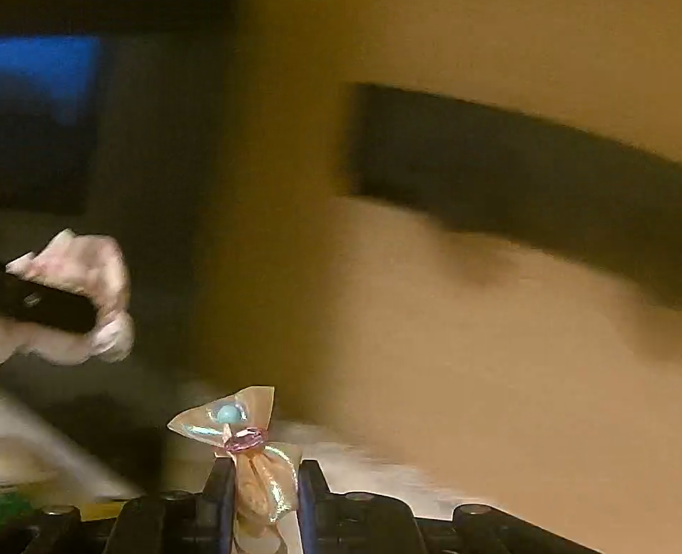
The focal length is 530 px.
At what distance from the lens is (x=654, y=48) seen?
0.27 metres

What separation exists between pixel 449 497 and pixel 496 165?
10.17 inches

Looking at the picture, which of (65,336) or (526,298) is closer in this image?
(65,336)

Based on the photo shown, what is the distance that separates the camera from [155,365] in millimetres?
324

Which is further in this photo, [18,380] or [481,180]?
[18,380]

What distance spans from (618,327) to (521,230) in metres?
0.09

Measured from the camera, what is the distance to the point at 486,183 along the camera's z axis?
1.052 ft

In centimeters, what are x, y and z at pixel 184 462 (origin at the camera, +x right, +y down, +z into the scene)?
(-10.3, 12.2, 32.5)

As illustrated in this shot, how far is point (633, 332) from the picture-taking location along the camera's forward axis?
0.31m

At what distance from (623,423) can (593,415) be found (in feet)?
0.08

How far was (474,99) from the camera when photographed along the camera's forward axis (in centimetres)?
32.3

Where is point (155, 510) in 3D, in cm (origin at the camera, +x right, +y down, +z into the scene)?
(-3.1, 4.0, 8.0)

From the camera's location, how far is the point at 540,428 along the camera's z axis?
355 mm

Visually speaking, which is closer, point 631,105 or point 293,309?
point 631,105

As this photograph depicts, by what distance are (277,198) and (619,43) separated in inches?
10.72

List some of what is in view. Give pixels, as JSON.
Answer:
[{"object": "dark screen", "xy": [29, 100]}, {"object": "blue bead", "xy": [230, 415]}]

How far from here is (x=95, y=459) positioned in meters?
0.35

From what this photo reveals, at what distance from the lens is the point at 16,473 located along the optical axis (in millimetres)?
328
